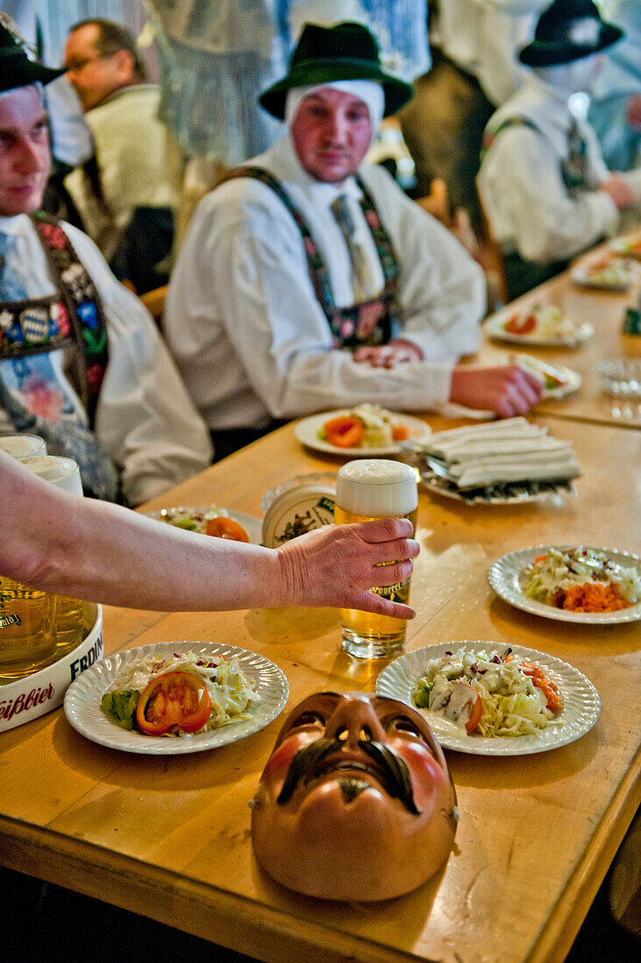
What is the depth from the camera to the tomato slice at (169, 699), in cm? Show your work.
Edges: (137, 704), (211, 704)
Actual span across the view: about 8.8 cm
Apparent span = 211 - 137 = 74 px
Focal length: about 950 px
Distance from the camera = focal length * actual span / apparent span = 950 * 8.8 / 74 = 113.0 cm
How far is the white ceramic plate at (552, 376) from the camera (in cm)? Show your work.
Edges: (513, 362), (581, 383)
Actual span across the view: about 19.2 cm
Apparent span = sqrt((581 - 513)^2 + (383 - 362)^2) = 71 px
Distance from the camera = focal length * actual span / apparent span = 950 * 19.2 / 71 = 256.9 cm
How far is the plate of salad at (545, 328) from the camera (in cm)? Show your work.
Edges: (486, 321), (593, 328)
Actual span across the view: about 35.2 cm
Apparent span = sqrt((593 - 486)^2 + (328 - 321)^2) = 107 px
Distance from the camera = focal length * actual span / apparent span = 950 * 35.2 / 107 = 312.5 cm
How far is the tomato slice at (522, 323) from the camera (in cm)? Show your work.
Edges: (503, 325), (537, 324)
Actual span across the view: about 10.9 cm
Apparent span = sqrt((537 - 503)^2 + (325 - 324)^2) = 34 px
Distance from the camera = focal length * actual span / apparent span = 950 * 10.9 / 34 = 304.6 cm
